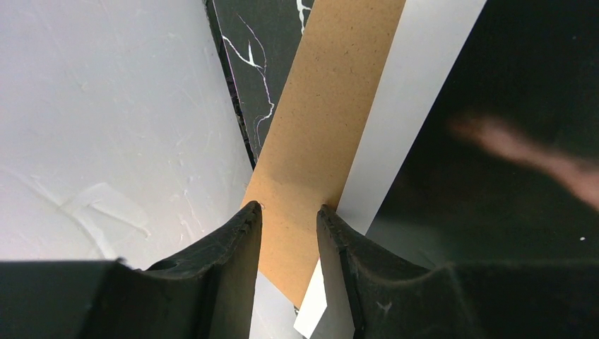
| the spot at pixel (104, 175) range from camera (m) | 0.180 |
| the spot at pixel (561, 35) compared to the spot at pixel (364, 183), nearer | spot at pixel (561, 35) |
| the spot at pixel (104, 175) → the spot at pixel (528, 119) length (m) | 0.201 |
